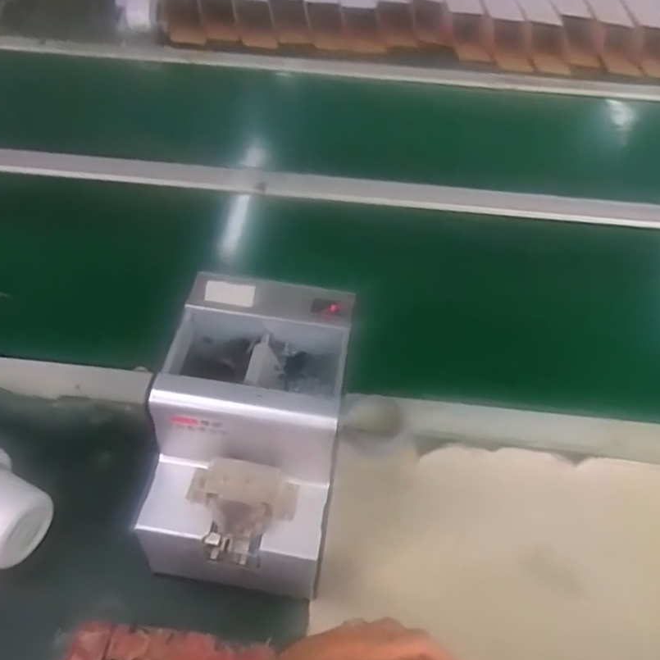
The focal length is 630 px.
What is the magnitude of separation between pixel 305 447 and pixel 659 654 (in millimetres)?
281

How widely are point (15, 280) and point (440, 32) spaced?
0.80 metres

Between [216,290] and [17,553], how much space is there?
23.5cm

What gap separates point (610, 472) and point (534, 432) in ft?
0.22

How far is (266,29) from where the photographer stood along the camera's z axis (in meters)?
1.07

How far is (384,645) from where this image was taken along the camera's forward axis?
362mm

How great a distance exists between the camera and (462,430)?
21.82 inches

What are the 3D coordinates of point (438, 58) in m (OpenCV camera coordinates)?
(0.184, -0.462, 1.083)

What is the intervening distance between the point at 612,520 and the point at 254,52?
899mm

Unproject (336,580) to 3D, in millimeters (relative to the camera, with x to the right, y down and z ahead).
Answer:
(5, 184, 468)

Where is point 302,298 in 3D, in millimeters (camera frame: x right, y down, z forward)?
(-20, -22, 457)

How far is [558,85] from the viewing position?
103.8 cm

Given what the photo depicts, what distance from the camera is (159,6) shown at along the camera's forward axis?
1038 mm

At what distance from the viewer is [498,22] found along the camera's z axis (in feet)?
3.47

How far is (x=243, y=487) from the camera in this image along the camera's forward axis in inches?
15.94

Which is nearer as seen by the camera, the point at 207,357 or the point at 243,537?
the point at 243,537

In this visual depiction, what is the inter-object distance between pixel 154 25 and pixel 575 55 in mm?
705

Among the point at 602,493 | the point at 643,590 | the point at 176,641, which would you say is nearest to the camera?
the point at 176,641

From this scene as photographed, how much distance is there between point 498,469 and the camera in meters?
0.53

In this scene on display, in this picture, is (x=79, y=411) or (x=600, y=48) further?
(x=600, y=48)

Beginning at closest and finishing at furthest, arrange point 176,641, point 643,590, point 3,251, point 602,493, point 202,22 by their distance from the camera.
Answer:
point 176,641, point 643,590, point 602,493, point 3,251, point 202,22

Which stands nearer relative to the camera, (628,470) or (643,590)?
(643,590)

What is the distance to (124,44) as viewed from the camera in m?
1.01
